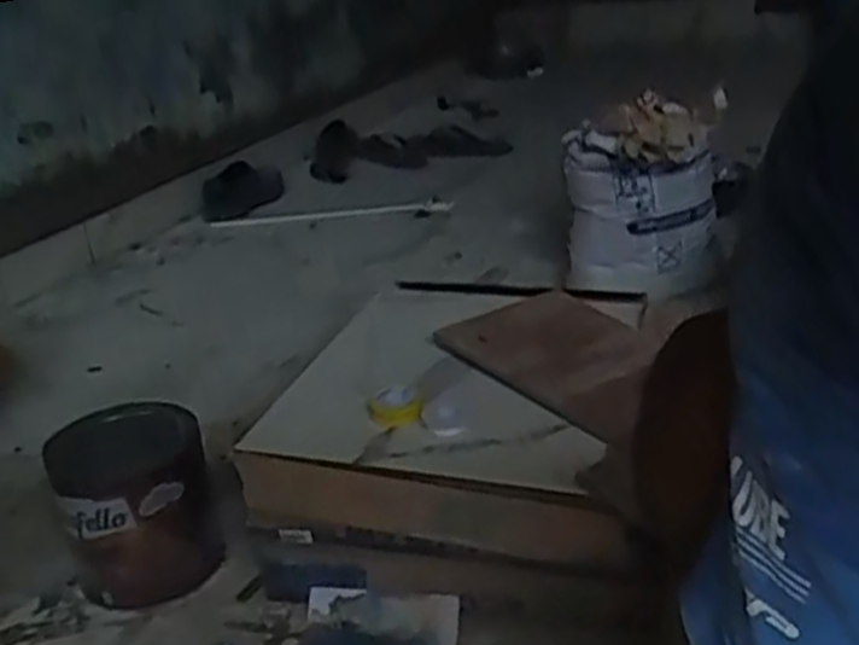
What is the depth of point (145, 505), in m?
0.865
